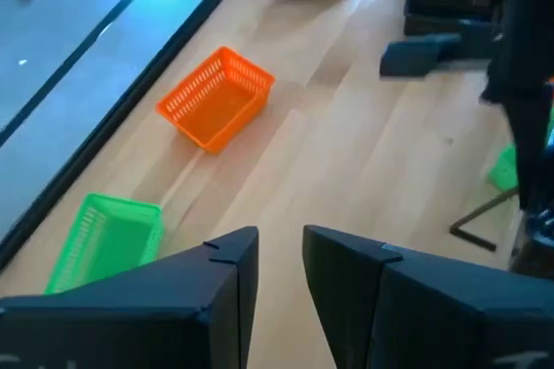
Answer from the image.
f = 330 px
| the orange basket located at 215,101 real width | 15.4 cm |
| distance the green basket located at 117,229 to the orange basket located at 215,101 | 25.9 cm |
